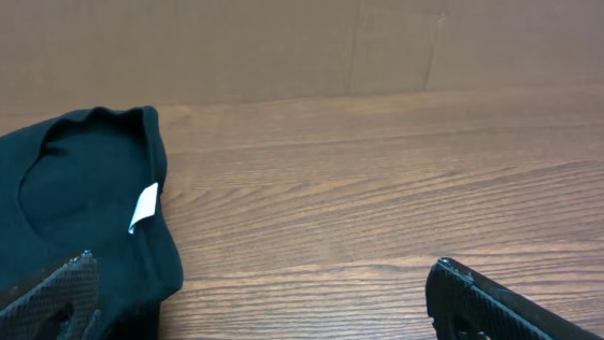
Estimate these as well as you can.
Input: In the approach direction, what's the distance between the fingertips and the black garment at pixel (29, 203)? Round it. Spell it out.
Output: thirteen centimetres
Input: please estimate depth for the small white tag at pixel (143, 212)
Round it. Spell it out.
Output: twenty-four centimetres
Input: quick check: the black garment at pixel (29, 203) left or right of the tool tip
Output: left
